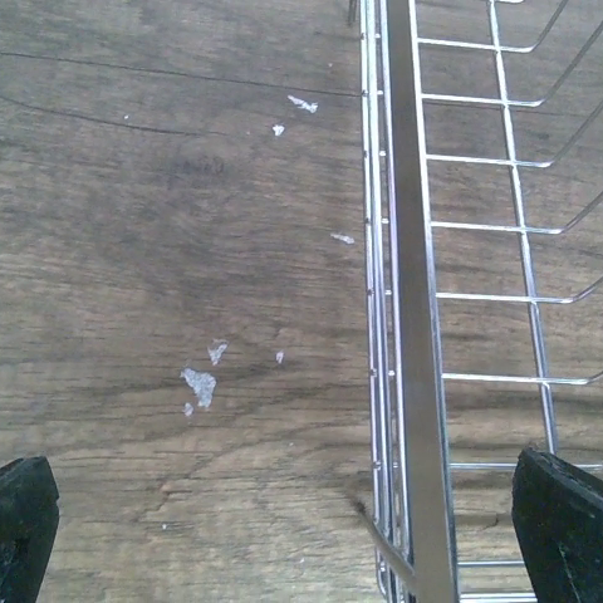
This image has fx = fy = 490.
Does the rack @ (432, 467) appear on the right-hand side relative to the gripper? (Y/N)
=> Y
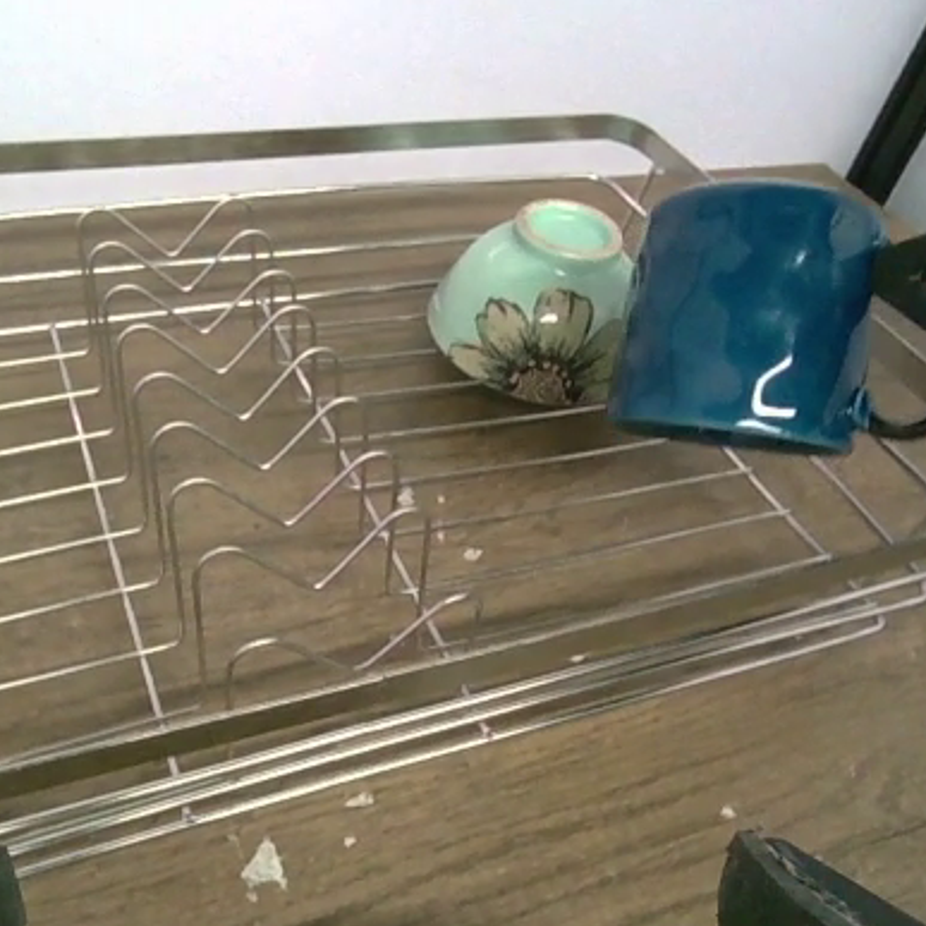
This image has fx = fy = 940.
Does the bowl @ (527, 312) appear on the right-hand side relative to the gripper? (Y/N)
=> Y
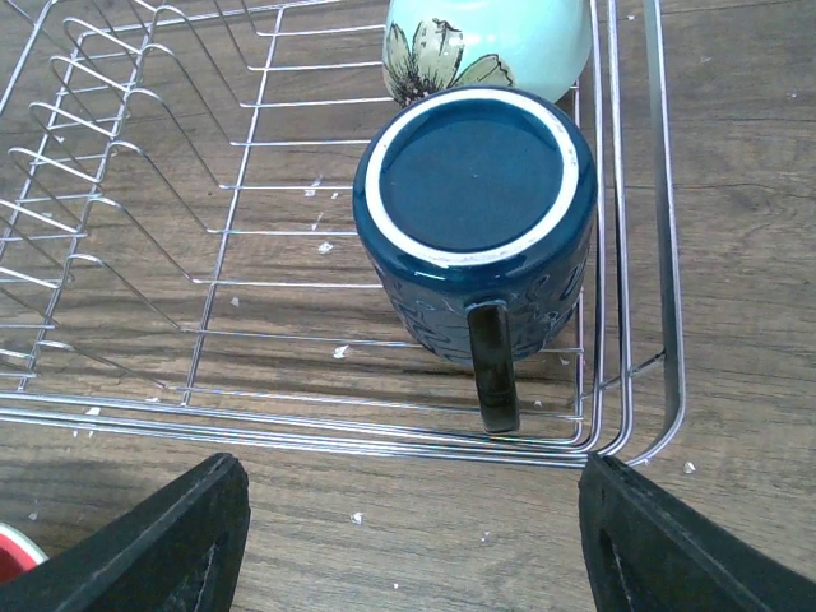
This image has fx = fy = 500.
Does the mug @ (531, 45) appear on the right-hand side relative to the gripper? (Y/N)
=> Y
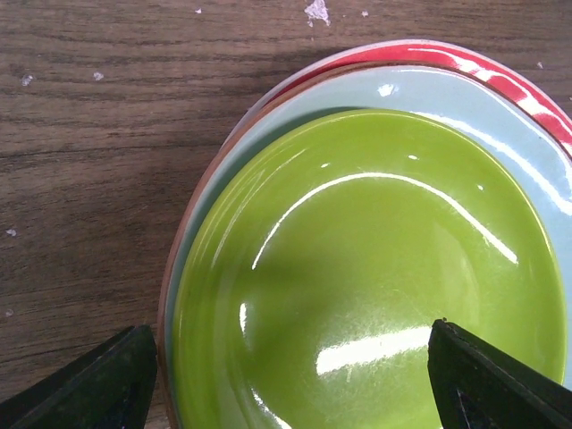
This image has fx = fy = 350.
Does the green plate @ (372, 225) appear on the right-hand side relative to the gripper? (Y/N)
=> Y
